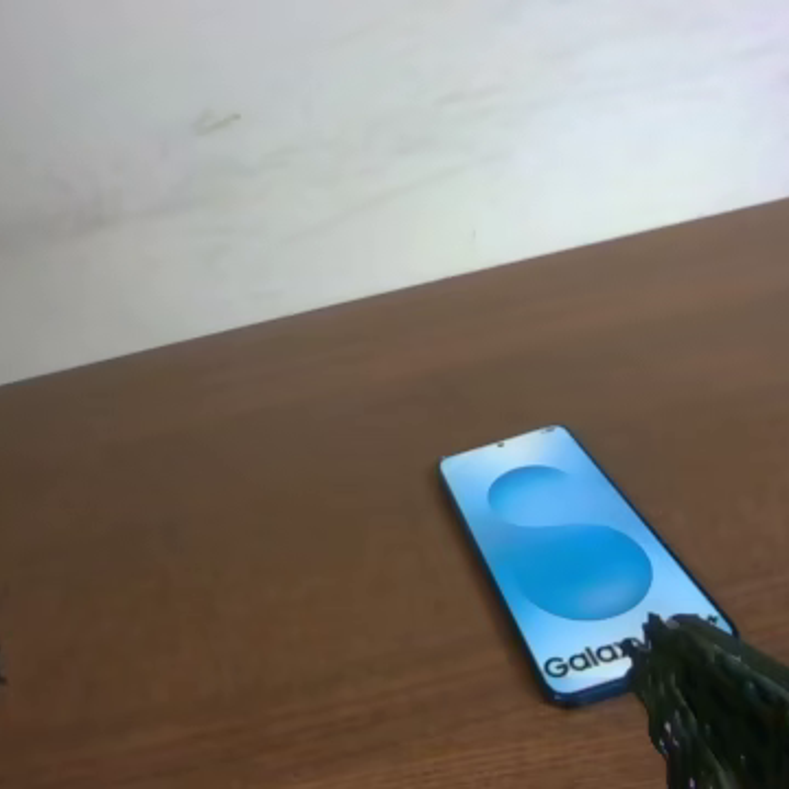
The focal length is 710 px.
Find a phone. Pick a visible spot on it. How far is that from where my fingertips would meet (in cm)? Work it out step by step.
Where the fingertips would meet: at (323, 647), depth ≈ 9.5 cm
Phone: at (584, 568), depth ≈ 31.0 cm
Ahead = object depth - fingertip depth = 31.0 - 9.5 = 21.5 cm
Right of the fingertips ≈ 11.2 cm
Down from the fingertips ≈ 4.2 cm
Straight-line distance = sqrt(ahead^2 + right^2 + down^2) = sqrt(21.5^2 + 11.2^2 + 4.2^2) = 24.6 cm
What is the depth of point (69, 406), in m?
0.577
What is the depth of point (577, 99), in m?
0.558
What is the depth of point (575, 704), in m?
0.263
